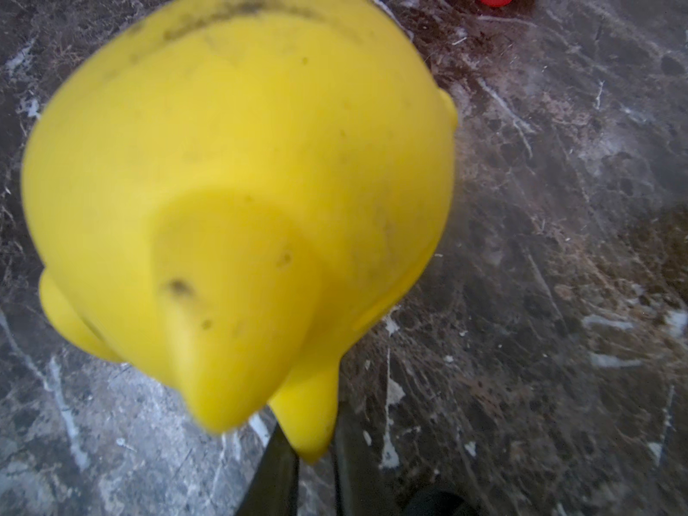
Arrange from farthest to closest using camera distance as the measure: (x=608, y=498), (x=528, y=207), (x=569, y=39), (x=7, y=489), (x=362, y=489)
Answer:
(x=569, y=39) → (x=528, y=207) → (x=608, y=498) → (x=7, y=489) → (x=362, y=489)

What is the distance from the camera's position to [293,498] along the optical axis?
69 millimetres

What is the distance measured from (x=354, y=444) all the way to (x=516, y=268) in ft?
0.408

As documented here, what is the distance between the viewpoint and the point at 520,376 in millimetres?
140

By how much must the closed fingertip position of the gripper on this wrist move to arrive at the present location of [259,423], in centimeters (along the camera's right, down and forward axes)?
(-2.7, 1.6, 2.5)

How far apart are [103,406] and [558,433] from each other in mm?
197

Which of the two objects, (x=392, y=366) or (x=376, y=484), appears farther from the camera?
(x=392, y=366)

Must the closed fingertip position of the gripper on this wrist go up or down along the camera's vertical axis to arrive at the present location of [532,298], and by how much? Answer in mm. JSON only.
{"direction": "up", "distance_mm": 32}

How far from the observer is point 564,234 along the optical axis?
6.57 inches

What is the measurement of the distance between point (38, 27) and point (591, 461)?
15.26 inches

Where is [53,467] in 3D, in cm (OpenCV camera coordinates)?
(-11.9, 8.0, 10.6)

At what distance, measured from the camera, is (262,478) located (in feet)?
0.208

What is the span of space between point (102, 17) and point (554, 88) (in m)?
0.309

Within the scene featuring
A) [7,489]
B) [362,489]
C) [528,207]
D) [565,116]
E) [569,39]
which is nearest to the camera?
[362,489]

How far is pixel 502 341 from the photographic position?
144mm

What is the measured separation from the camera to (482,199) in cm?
16.8

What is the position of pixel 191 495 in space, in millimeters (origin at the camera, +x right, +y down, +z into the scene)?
(-61, 88, 110)

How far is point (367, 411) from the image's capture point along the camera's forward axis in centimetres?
12.7

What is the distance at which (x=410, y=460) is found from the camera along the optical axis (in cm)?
12.4

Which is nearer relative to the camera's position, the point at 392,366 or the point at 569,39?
the point at 392,366

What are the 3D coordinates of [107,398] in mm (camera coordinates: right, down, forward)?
(-103, 57, 116)

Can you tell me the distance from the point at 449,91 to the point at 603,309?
0.462 feet

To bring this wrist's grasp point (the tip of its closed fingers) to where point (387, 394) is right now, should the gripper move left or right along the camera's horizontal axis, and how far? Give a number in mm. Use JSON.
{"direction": "right", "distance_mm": 28}

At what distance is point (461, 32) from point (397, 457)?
0.248 metres

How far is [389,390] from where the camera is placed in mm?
131

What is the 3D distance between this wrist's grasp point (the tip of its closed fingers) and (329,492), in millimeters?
43

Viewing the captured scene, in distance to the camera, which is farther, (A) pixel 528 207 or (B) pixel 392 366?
(A) pixel 528 207
